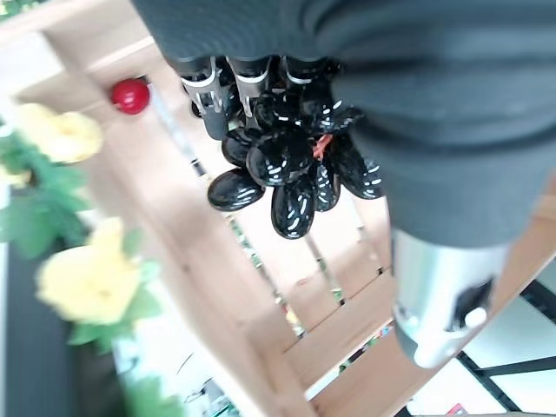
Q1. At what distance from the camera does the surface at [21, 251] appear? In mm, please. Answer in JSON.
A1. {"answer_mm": 160}

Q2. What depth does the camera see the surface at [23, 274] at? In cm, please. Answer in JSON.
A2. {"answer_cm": 16.0}

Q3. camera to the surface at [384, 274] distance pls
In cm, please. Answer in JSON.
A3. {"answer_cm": 42.3}

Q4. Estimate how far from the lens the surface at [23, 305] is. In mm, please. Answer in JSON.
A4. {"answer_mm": 157}

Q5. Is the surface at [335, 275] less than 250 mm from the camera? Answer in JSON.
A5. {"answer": false}

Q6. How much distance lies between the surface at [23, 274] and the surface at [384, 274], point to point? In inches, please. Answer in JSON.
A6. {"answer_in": 16.2}

